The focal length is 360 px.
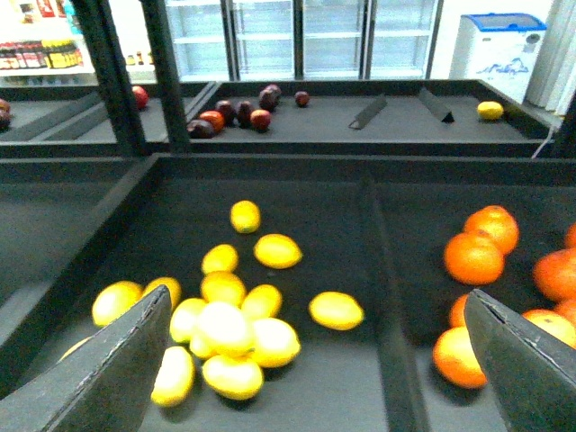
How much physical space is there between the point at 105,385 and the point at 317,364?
48.6cm

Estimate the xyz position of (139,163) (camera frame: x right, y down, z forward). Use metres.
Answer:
(-0.396, -0.151, 0.946)

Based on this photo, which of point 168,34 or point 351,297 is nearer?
point 351,297

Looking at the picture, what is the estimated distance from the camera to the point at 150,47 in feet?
2.89

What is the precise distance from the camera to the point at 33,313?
0.54 m

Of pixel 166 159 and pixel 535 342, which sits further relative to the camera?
pixel 166 159

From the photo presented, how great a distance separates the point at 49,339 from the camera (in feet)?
1.83

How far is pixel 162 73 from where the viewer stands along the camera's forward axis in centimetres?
91.7

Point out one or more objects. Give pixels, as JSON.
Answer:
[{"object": "divider", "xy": [382, 297]}]

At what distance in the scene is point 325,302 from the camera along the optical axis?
1.885 feet

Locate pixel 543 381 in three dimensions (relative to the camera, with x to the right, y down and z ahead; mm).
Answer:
(53, 33, 74)

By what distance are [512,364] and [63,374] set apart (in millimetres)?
95

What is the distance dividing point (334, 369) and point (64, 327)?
43.9 centimetres

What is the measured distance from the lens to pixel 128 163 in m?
0.97

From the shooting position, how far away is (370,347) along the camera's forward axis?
0.54 meters

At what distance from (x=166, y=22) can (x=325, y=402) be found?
2.976 feet

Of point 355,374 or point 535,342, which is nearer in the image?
point 535,342

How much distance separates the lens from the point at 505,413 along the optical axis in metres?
0.09
